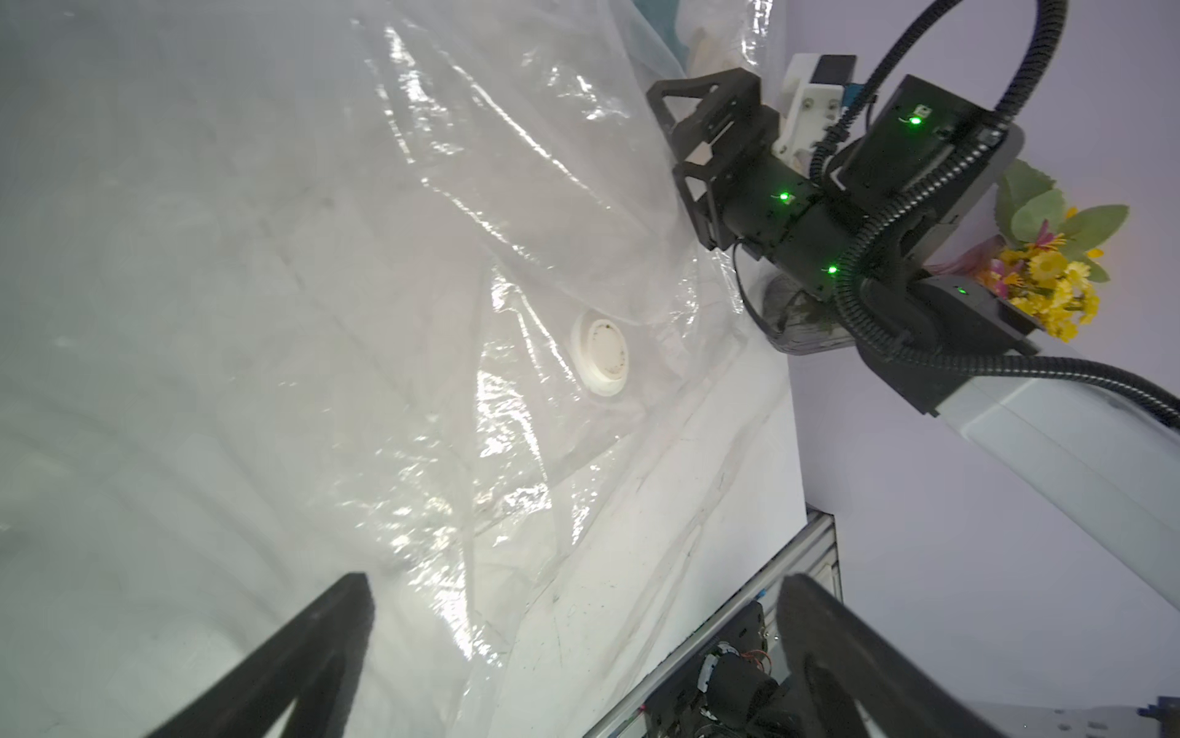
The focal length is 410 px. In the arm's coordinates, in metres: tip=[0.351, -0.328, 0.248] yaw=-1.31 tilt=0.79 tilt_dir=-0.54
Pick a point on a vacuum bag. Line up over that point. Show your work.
Vacuum bag: at (287, 256)
Spot straight below the gripper: (386, 460)
Offset right in the image: about -0.057 m
Offset up in the image: about 0.120 m
Image right, in the arm's axes = (cos(yaw), sin(yaw)) = (cos(-1.31), sin(-1.31)) = (0.258, -0.966)
Image up, in the arm's axes = (-sin(yaw), cos(yaw)) = (0.966, 0.258)
Move = offset right * image right + offset up * image up = -0.057 * (0.258, -0.966) + 0.120 * (0.966, 0.258) = (0.101, 0.086) m
New position = tip + move = (0.351, -0.328) + (0.101, 0.086) = (0.452, -0.242) m
Distance to move = sqrt(0.101^2 + 0.086^2) = 0.133 m
Lined up already (within 0.02 m)? 0.133 >= 0.02, so no
